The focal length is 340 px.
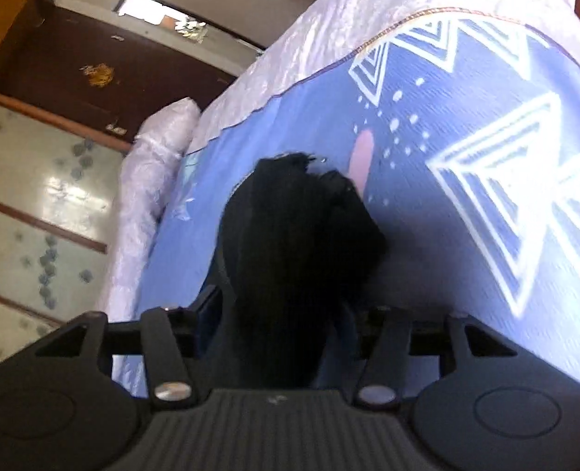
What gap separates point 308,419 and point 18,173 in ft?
8.004

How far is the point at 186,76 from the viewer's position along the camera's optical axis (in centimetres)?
235.4

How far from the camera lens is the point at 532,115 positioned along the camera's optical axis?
0.349ft

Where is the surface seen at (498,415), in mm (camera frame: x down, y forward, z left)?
(33, 48, -37)

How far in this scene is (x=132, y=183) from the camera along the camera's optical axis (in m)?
0.865

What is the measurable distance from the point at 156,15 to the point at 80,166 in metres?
1.378

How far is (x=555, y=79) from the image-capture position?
0.319 feet

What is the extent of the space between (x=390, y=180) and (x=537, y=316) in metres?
0.104

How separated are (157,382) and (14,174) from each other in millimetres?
2422

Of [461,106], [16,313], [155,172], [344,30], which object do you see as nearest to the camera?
[461,106]

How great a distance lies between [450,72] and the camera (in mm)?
151

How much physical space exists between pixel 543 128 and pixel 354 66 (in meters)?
0.171

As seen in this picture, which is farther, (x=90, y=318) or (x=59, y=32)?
(x=59, y=32)

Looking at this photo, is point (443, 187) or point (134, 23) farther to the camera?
point (134, 23)

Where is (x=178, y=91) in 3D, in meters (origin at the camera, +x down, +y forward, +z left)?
(-1.069, 2.322, 0.825)

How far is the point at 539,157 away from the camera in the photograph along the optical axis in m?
0.102

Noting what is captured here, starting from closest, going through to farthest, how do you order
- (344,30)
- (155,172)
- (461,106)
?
1. (461,106)
2. (344,30)
3. (155,172)

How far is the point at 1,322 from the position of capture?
5.541 feet

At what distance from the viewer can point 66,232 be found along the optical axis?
189.2 centimetres

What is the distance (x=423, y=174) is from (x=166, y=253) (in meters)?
0.564

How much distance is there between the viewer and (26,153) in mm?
1712

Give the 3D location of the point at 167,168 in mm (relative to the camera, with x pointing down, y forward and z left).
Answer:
(-181, 899, 335)
